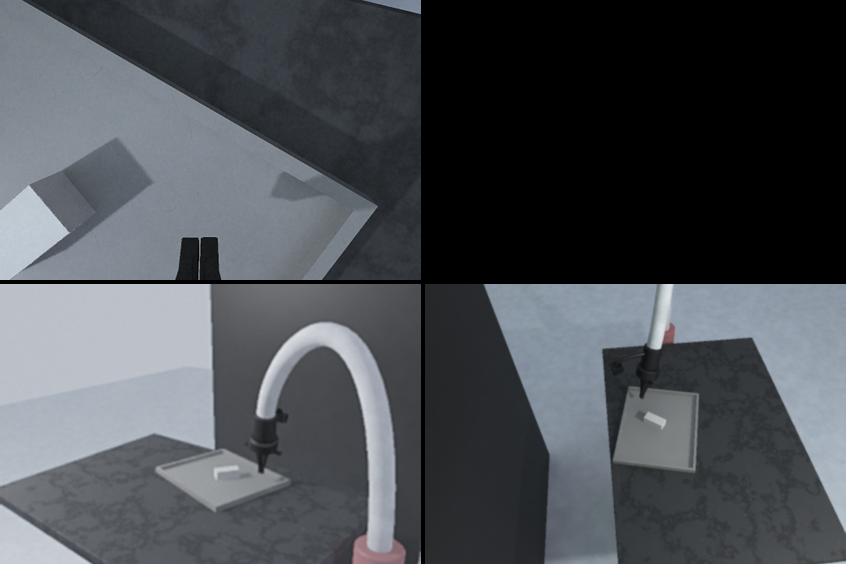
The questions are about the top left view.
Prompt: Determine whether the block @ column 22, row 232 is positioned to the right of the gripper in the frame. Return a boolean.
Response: false

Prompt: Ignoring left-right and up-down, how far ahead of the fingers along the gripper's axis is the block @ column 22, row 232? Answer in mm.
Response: 15

